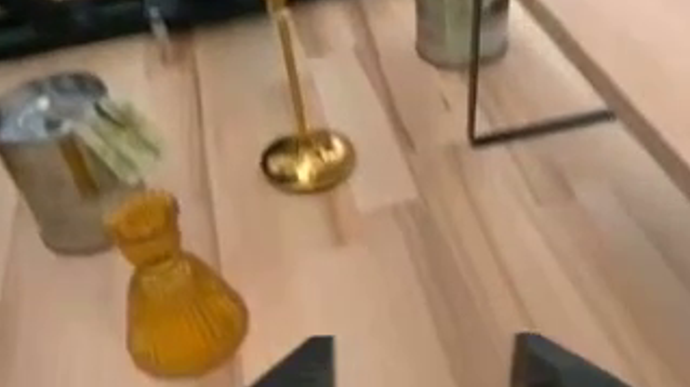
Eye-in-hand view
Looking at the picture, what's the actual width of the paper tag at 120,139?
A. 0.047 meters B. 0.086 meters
A. 0.047 meters
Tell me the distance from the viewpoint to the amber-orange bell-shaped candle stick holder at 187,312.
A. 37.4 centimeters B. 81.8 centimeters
A. 37.4 centimeters
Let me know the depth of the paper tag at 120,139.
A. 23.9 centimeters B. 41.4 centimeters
B. 41.4 centimeters
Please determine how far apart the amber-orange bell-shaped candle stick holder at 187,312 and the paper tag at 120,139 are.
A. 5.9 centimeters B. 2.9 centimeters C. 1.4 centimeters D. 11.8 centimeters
D. 11.8 centimeters
